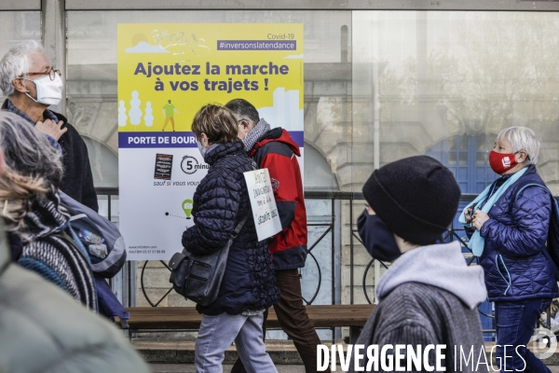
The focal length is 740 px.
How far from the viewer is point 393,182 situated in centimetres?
228

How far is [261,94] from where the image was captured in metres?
5.75

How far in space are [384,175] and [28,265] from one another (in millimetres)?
1075

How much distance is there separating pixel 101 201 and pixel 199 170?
82 centimetres

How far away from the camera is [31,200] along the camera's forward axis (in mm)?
2115

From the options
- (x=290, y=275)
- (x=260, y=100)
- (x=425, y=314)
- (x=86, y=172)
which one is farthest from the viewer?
(x=260, y=100)

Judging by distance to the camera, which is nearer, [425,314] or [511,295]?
[425,314]

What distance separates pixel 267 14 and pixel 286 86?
1.87 feet

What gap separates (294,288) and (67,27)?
274 centimetres

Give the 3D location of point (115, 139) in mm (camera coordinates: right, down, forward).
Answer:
(-1281, -366, 5797)

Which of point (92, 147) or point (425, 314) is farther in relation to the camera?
point (92, 147)

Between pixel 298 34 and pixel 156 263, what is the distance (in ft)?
6.89

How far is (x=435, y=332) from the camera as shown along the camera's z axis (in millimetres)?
2041

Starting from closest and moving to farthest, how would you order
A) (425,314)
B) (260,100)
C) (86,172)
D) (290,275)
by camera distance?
(425,314)
(86,172)
(290,275)
(260,100)

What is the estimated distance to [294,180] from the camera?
4.75 meters

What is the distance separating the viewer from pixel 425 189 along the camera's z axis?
2.23 metres

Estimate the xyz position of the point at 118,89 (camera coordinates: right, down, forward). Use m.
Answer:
(-1.24, -0.75, 5.76)

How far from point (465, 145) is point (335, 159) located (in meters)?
1.07

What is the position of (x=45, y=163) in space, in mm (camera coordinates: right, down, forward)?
(-697, -68, 2213)

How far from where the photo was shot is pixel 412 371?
1.99 meters

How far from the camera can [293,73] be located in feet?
19.0

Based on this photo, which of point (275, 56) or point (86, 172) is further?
point (275, 56)

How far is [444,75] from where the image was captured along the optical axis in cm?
596
